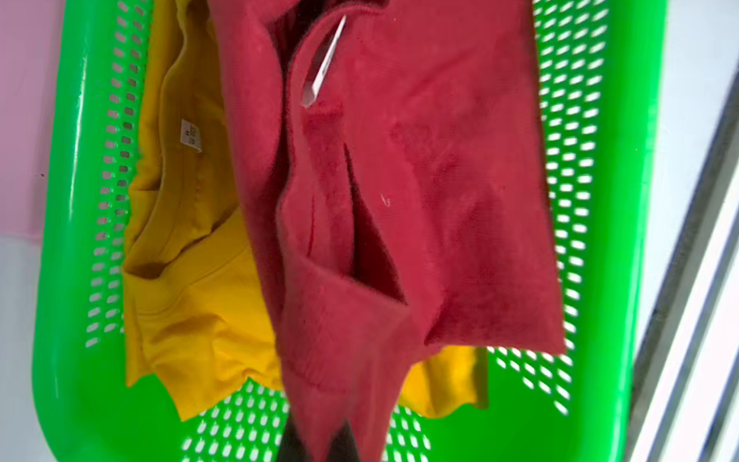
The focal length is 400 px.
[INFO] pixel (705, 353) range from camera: 12 inches.
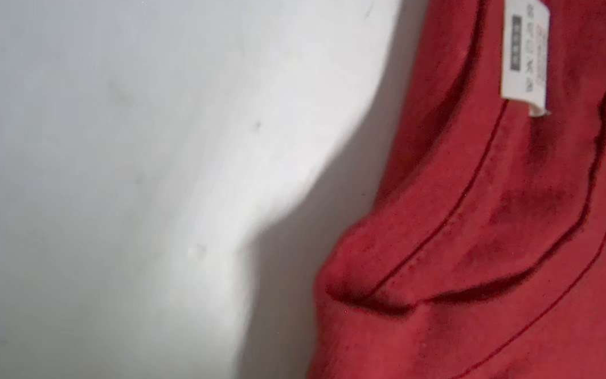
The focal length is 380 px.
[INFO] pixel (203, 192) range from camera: 3 inches.
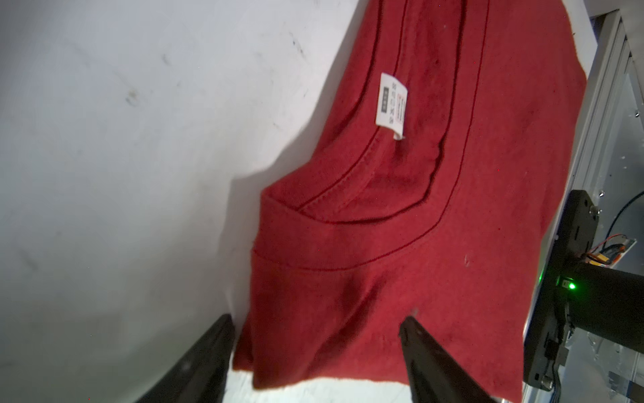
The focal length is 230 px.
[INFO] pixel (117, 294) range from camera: 3 inches.
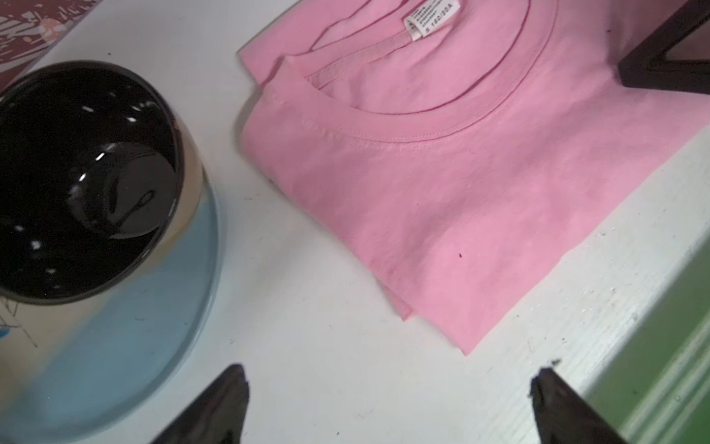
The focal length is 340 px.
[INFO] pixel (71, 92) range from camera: 7 inches.
